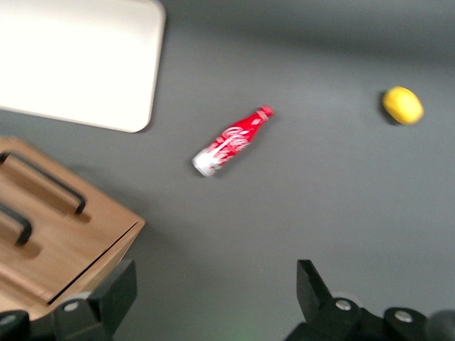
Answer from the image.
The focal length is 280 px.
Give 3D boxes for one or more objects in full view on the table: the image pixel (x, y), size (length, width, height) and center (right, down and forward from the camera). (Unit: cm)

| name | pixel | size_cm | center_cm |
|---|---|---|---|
| yellow lemon | [400, 102] | [8.2, 5.7, 4.5] | [36.3, -13.6, 57.0] |

